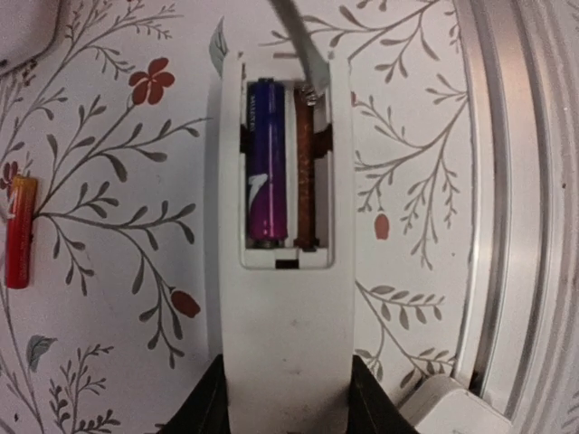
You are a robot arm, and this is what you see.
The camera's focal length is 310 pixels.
Camera-to-spot at pixel (356, 265) range in centimetres? Just the number.
Answer:
9.8
Give me the range from the camera to the spot at pixel (405, 355). Measure in centimetres. Just the number.
Answer:
9.9
How far off is the spot at pixel (405, 355) from the spot at pixel (488, 409) in centimetres? Just the number.
Answer:
4.4
